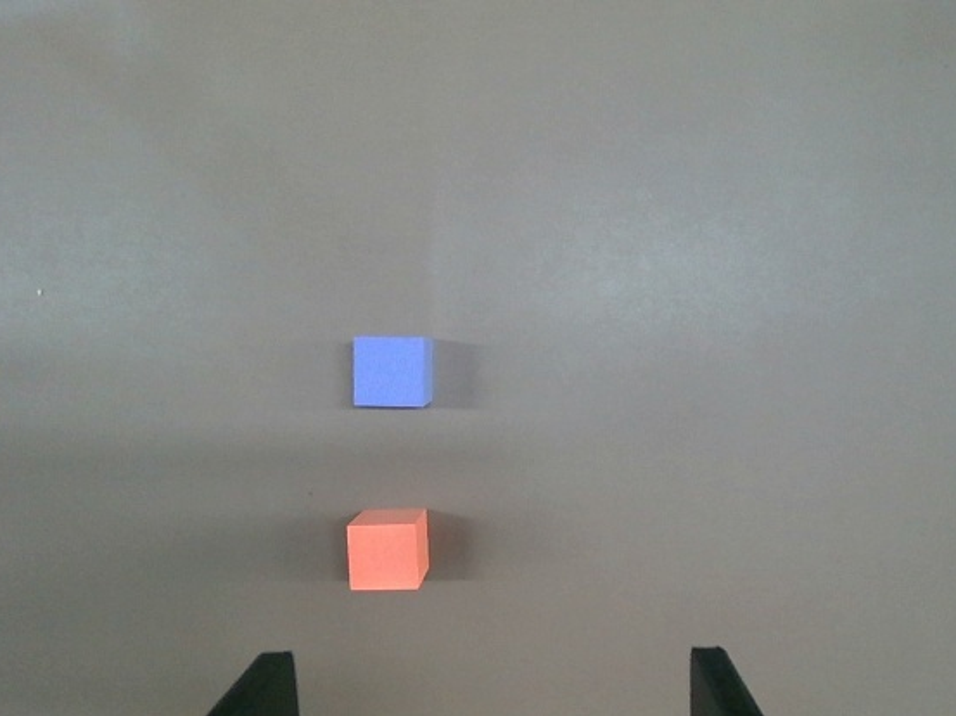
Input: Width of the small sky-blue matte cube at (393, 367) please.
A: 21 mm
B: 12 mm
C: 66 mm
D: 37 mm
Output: C
